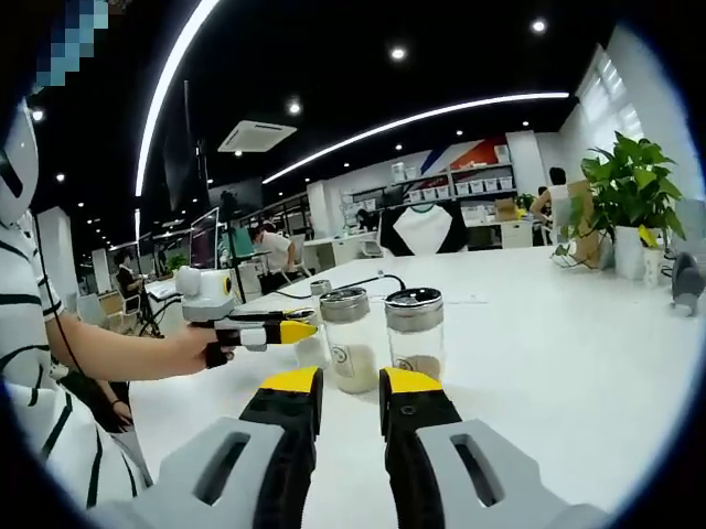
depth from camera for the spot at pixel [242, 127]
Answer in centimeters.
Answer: Estimated at 238.1 centimeters.
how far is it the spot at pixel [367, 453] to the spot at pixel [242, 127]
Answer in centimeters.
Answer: It comes to 326.6 centimeters.
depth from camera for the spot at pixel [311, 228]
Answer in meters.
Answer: Its depth is about 5.878 meters.
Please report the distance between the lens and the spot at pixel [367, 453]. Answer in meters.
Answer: About 0.157 meters.
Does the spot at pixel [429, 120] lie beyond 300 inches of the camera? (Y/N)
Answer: N
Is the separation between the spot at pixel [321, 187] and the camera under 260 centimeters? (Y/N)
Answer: N
